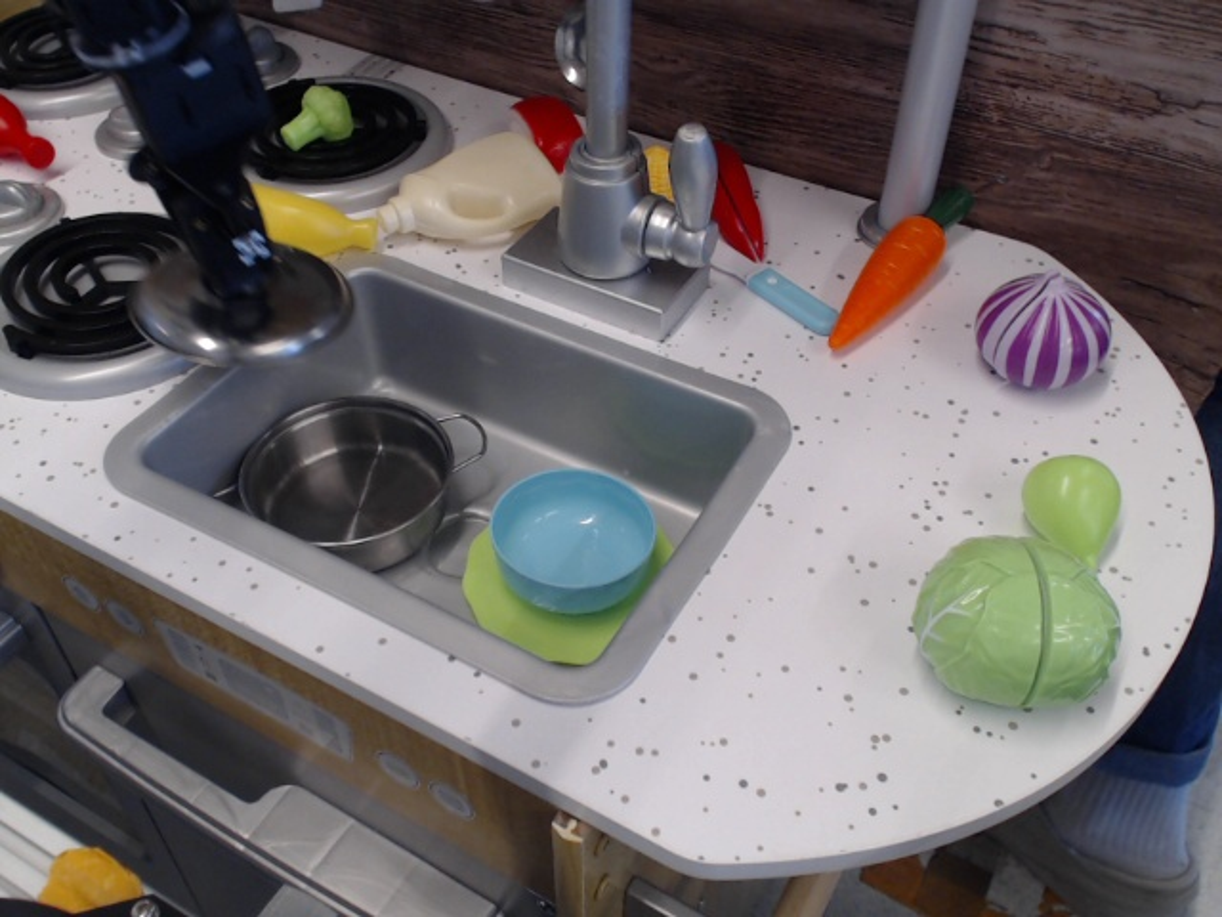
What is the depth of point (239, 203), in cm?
44.0
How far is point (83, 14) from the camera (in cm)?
38.7
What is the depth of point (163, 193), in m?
0.462
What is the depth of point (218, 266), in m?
0.452
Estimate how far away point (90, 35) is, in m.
0.393
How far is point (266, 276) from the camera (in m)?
0.476
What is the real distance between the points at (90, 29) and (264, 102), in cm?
6.4
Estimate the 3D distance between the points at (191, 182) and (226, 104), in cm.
3.4
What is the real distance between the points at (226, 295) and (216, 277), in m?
0.011
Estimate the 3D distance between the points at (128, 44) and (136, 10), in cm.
1.2
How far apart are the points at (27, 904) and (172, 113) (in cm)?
27.6
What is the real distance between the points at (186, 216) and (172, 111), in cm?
3.8
